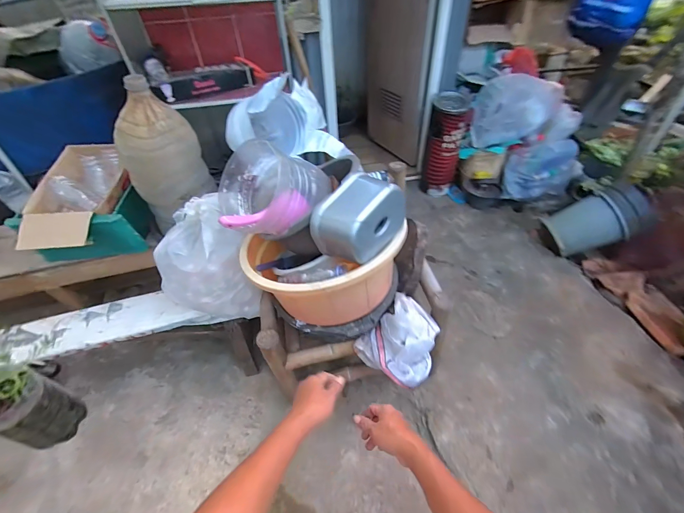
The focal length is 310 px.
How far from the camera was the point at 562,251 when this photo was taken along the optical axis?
5.857 feet

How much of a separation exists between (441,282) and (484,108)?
3.789 feet

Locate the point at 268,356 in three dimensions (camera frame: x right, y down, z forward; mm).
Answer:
(-232, 315, 985)

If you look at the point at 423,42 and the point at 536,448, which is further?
the point at 423,42

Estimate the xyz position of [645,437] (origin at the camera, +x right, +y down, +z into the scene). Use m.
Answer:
(1.104, 0.659, 1.138)

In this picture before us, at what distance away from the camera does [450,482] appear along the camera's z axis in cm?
37.5

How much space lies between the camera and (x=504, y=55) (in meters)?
2.12

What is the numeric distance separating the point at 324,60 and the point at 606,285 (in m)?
1.99

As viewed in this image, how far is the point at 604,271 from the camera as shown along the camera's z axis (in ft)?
5.86

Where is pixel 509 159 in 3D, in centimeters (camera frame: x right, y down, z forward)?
(110.9, -63.9, 206.3)

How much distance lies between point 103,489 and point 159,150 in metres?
1.23

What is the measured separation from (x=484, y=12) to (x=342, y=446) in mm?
2380

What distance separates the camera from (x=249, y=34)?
4.951 feet

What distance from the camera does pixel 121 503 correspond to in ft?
3.65

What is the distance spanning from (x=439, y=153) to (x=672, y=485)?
1.79 m

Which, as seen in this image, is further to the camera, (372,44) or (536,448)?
(372,44)

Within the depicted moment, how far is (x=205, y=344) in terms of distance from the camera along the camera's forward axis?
1.51m

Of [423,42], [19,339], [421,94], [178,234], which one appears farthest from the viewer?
[421,94]

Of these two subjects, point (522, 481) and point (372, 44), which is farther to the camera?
point (372, 44)

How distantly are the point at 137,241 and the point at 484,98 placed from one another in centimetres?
205.8

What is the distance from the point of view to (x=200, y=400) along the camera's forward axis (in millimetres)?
1344

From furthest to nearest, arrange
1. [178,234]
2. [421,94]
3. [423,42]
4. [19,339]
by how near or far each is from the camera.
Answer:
[421,94] → [423,42] → [19,339] → [178,234]

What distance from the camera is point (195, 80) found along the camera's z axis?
53.94 inches
